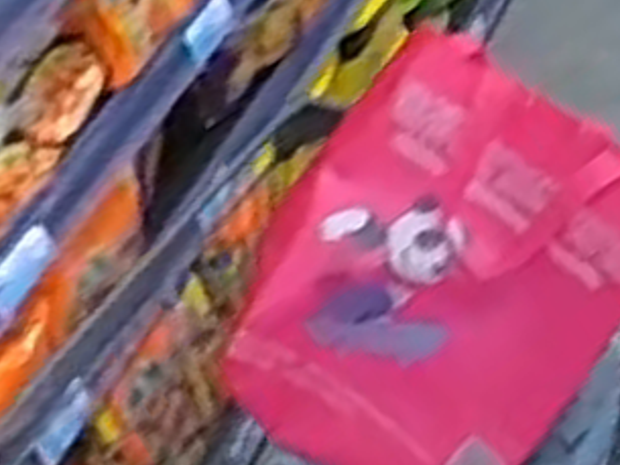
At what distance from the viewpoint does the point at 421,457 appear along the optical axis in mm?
1321

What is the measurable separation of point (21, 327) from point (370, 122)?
1.097 feet

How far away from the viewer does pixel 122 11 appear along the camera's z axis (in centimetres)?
139.7

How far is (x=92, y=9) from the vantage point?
135.8cm

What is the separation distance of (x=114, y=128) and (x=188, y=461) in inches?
22.30

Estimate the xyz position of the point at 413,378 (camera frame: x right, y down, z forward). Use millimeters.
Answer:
(85, 120, 1307)

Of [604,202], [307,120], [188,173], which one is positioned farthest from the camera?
[188,173]

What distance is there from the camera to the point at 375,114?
49.77 inches

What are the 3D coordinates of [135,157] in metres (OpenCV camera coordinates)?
(-0.162, -0.070, 1.481)

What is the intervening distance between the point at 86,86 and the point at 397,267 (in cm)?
32.1

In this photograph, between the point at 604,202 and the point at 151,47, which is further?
the point at 151,47

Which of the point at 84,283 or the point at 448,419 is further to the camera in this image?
the point at 84,283

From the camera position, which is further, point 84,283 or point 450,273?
point 84,283

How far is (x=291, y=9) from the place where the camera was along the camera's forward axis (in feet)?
5.933

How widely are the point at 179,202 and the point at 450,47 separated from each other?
1.533 feet

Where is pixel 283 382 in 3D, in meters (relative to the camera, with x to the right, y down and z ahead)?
(-0.022, 0.127, 1.352)

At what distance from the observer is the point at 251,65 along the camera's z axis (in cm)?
180.1

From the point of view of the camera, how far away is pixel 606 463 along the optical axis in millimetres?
1392

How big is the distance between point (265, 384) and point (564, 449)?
10.69 inches

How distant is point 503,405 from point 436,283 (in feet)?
0.379

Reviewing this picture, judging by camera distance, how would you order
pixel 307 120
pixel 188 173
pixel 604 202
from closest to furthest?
pixel 604 202 → pixel 307 120 → pixel 188 173

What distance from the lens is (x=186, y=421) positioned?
1788mm

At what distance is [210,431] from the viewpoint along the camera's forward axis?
1842 millimetres
